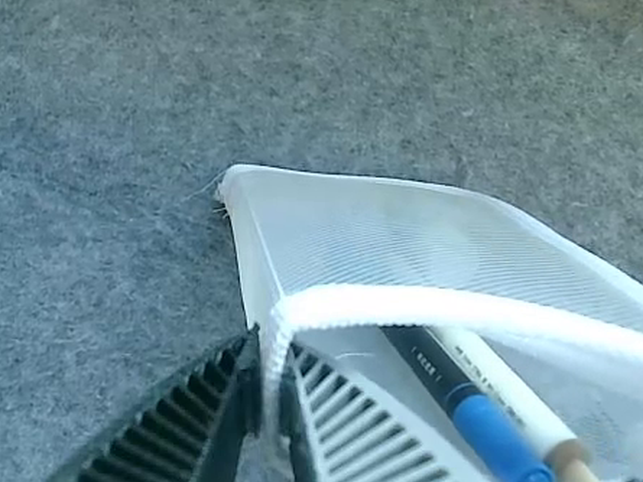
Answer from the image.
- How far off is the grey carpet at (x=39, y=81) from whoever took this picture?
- 312 millimetres
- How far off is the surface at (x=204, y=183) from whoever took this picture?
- 310 millimetres
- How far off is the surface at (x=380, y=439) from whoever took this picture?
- 104 millimetres
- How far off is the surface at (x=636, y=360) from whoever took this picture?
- 141 millimetres
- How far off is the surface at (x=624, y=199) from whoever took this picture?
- 345 millimetres
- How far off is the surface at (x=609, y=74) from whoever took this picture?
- 367 millimetres
